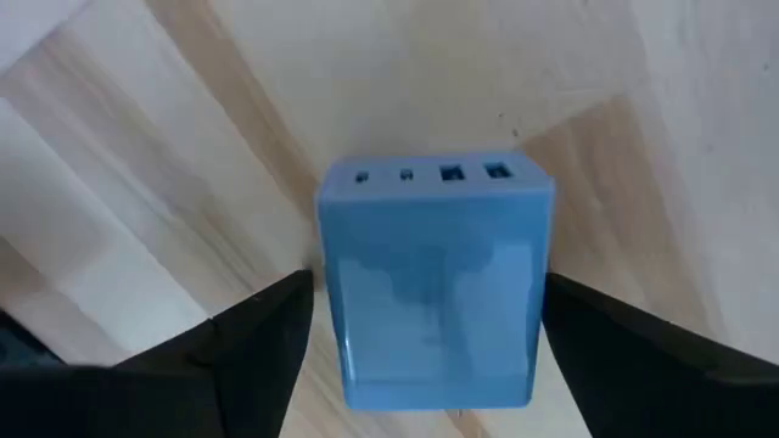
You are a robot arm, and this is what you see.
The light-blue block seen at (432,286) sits 1.3 inches from the gripper's fingertips.
